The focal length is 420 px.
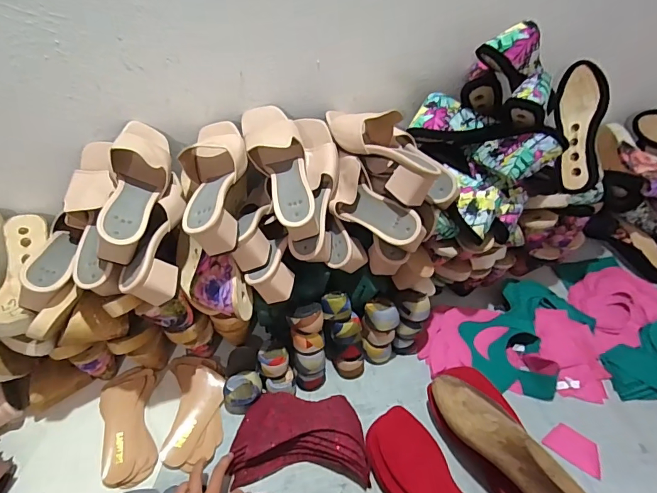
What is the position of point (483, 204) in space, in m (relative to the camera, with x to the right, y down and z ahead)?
(0.244, -0.067, 0.685)

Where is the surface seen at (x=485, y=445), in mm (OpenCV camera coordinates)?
(205, 263, 569)

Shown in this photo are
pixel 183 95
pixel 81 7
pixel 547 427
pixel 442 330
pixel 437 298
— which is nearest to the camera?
pixel 81 7

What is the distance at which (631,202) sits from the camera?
2.863ft

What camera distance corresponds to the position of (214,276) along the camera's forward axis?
599 millimetres

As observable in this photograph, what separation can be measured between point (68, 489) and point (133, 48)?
63.0cm

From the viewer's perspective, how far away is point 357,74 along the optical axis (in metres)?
0.70

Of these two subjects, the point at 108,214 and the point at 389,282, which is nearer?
the point at 108,214

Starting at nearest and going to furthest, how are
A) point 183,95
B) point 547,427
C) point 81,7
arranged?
point 81,7 < point 183,95 < point 547,427

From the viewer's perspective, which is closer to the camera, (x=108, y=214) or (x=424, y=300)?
(x=108, y=214)

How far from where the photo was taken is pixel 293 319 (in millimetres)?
653

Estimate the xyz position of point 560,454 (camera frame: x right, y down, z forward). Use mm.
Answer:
(352, 318, 669)

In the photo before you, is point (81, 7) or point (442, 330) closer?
point (81, 7)

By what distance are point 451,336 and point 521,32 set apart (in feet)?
1.66

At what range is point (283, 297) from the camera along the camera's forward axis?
2.018 ft

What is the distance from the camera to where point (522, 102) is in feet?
2.12

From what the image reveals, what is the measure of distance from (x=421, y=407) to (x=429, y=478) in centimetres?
13.2

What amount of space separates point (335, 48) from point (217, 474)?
651mm

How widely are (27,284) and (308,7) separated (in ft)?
1.81

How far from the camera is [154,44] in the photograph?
556 mm

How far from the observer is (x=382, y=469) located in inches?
23.79

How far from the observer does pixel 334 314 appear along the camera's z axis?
2.228 feet

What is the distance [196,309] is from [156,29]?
404 millimetres
